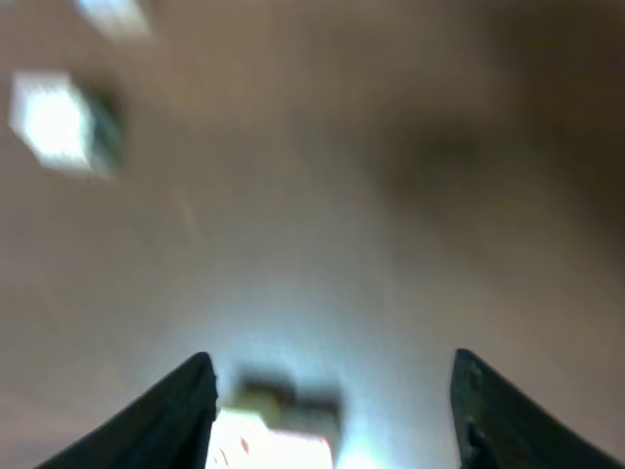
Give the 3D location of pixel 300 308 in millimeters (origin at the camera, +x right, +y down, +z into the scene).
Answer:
(-6, 39, 227)

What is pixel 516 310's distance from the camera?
0.210 m

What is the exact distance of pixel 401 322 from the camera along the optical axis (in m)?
0.218

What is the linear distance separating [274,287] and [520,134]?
152 mm

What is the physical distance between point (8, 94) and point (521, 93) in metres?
0.297

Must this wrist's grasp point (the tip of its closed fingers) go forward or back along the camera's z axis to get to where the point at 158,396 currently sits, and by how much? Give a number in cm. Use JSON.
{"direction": "back", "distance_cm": 2.3}

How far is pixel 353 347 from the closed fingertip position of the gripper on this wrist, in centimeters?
13.0

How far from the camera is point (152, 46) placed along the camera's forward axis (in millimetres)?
247

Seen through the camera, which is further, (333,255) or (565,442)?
(333,255)

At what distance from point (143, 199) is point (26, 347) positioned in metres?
0.110

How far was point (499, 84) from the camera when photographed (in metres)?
0.218

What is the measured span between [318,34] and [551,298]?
0.187m

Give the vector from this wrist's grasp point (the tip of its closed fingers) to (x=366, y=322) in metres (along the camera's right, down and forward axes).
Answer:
(0.026, 0.012, 0.126)

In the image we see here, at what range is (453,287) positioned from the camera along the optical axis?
0.707 ft

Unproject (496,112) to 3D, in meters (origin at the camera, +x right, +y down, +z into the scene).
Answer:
(0.097, -0.064, 0.217)

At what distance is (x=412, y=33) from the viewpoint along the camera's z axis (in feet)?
0.741

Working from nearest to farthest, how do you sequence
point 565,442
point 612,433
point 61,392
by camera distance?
1. point 565,442
2. point 612,433
3. point 61,392

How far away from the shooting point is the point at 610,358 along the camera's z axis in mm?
202

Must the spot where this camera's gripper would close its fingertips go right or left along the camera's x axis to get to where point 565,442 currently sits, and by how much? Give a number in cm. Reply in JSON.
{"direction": "right", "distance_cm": 3.3}

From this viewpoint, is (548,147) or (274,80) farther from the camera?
(274,80)

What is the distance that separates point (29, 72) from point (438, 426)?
309 mm

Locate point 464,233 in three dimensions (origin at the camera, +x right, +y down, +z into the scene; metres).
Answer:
(0.079, 0.000, 0.216)

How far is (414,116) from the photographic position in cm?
22.3

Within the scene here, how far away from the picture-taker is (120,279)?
0.796 feet

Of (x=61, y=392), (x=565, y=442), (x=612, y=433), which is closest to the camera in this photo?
(x=565, y=442)

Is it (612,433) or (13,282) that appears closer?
(612,433)

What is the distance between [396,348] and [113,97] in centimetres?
21.4
